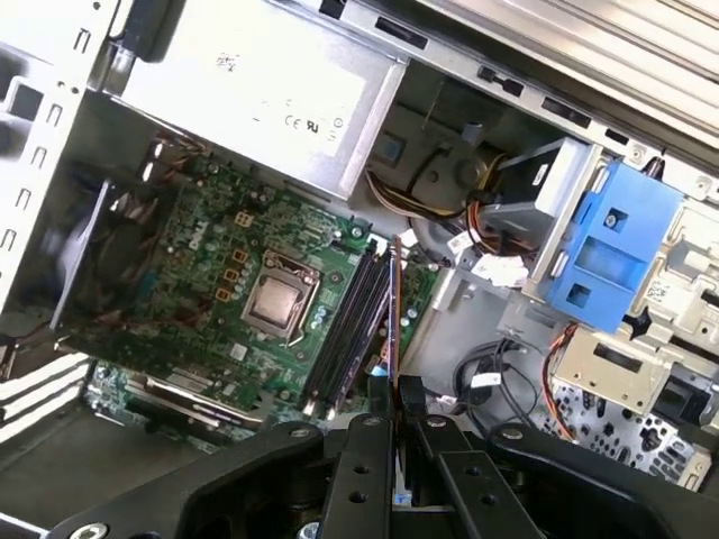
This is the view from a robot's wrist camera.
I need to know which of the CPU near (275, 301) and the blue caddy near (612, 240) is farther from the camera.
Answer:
The CPU is further.
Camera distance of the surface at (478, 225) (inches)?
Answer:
The camera is 14 inches from the surface at (478, 225).
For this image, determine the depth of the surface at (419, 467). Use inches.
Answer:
4 inches, roughly.
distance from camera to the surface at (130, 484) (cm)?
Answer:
33 centimeters, roughly.
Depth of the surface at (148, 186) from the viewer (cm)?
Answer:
The surface at (148, 186) sits about 28 centimeters away.
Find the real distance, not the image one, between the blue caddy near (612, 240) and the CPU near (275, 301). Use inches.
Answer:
Around 10 inches, point to point.
